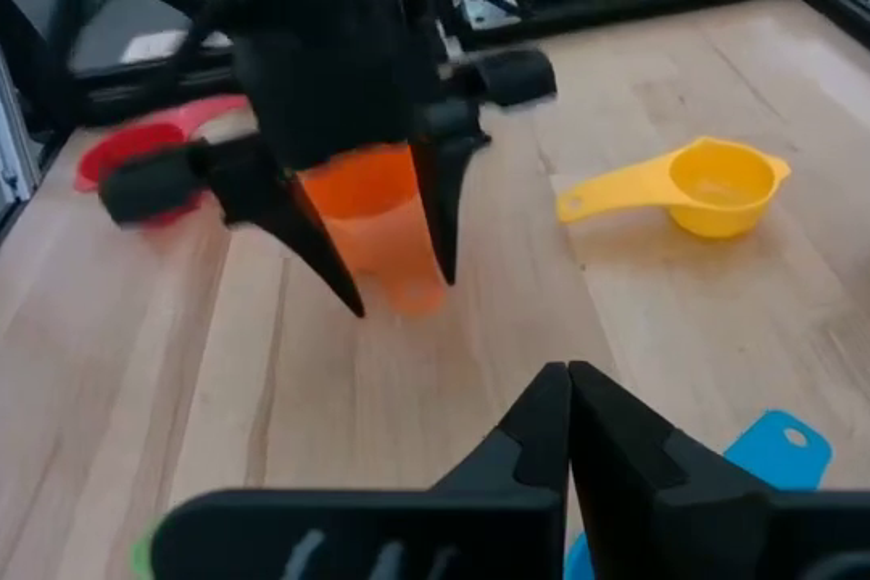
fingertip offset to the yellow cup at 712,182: Right by 12.0 cm, then up by 0.4 cm, then forward by 24.9 cm
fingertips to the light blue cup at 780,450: 14.6 cm
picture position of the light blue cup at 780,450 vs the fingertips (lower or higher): Lower
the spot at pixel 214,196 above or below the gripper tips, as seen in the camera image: Above
